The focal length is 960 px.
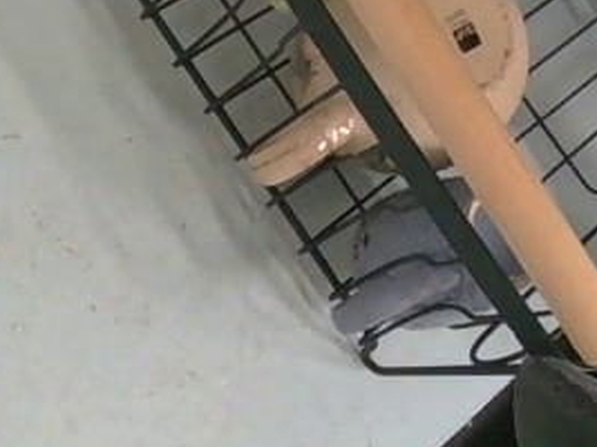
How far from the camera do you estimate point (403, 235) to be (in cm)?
42.5

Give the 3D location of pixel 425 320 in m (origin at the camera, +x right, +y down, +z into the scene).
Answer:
(0.058, 0.045, 0.445)

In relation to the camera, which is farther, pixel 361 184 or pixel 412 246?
pixel 361 184

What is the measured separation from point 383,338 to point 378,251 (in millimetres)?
74

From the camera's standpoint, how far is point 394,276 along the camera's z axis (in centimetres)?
42.4

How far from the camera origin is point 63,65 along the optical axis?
0.444 metres

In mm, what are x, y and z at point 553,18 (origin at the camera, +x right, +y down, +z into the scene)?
(150, -121, 585)

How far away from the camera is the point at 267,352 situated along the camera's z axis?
0.461m

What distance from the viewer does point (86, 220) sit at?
43.2cm

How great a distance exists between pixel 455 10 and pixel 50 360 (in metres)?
0.227

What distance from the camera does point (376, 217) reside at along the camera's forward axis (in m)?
0.446

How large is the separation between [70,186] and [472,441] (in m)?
0.249

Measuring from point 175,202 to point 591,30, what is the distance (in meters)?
0.294

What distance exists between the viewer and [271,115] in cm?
48.8

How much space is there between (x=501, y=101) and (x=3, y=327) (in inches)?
9.20

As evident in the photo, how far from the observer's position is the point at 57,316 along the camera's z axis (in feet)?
1.365

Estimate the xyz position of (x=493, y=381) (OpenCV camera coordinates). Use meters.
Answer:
(0.104, 0.086, 0.523)

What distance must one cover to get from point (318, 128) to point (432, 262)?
0.073 m

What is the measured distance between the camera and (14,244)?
0.414 m
